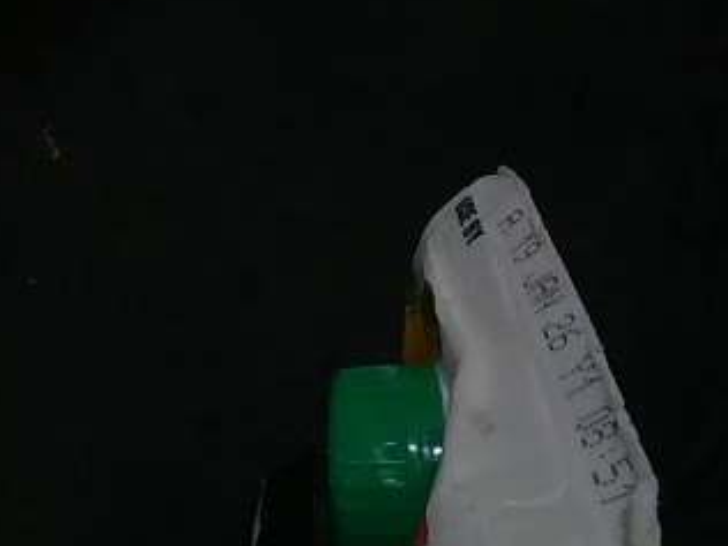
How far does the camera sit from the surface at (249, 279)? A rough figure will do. 69cm.
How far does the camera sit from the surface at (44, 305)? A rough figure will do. 69cm.
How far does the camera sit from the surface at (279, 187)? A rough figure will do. 71cm.
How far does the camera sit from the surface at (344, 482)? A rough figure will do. 9cm.
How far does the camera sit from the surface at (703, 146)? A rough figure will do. 71cm.
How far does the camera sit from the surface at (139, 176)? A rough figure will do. 71cm.
